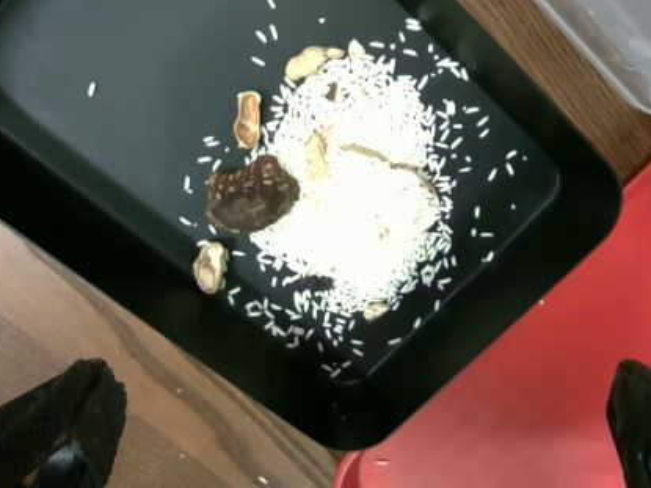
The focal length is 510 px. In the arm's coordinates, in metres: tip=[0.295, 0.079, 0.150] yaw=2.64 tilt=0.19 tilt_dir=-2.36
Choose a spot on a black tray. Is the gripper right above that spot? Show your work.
Black tray: pixel (99, 65)
Going straight down, the gripper lands at: (347, 192)
Offset right in the picture ≈ -0.111 m
Offset up in the picture ≈ 0.058 m
Picture right, in the arm's axes = (cos(yaw), sin(yaw)) = (cos(2.64), sin(2.64)) = (-0.877, 0.481)
Picture up, in the arm's axes = (-sin(yaw), cos(yaw)) = (-0.481, -0.877)
Move = offset right × picture right + offset up × picture up = -0.111 × (-0.877, 0.481) + 0.058 × (-0.481, -0.877) = (0.069, -0.104) m
Target = tip + move = (0.295, 0.079) + (0.069, -0.104) = (0.364, -0.025) m
Distance to move = √(0.069² + (-0.104)²) = 0.125 m
Lined up (within 0.02 m)? 0.125 ≥ 0.02, so no
